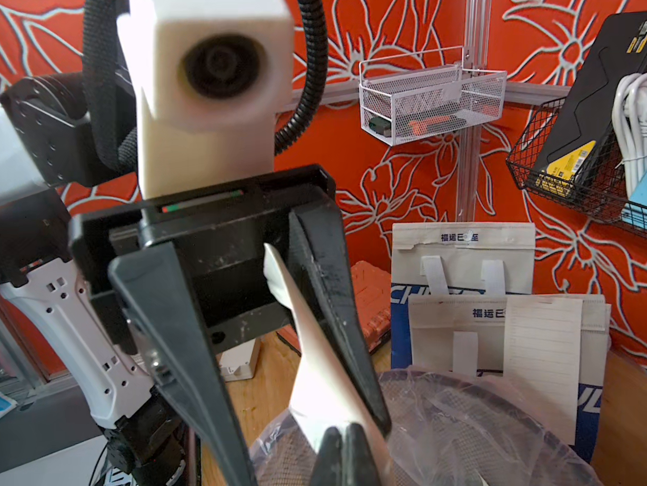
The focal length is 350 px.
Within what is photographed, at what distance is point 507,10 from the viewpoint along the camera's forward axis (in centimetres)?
68.5

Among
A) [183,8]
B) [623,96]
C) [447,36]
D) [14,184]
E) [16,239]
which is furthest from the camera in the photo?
[447,36]

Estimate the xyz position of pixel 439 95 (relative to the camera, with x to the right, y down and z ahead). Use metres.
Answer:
(0.210, -0.247, 0.621)

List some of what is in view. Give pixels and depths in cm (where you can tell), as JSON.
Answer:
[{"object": "white receipt strip", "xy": [316, 372]}, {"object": "white-and-blue bag", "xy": [591, 365], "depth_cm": 34.1}]

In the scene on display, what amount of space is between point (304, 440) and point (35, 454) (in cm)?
57.4

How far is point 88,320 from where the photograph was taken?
426mm

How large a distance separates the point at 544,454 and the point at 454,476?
10.1cm

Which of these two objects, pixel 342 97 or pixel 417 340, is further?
pixel 342 97

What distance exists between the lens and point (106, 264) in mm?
138

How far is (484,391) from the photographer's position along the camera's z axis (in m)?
0.263

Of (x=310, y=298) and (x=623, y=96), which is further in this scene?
(x=623, y=96)

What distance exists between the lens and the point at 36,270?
39.1 cm

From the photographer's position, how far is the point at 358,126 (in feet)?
2.515

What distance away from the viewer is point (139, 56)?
0.276 ft

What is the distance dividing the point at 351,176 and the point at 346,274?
0.694 m

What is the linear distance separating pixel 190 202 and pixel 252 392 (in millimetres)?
562

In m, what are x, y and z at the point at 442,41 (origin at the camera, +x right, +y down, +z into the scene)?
(0.262, -0.409, 0.755)

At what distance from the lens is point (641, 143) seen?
16.52 inches
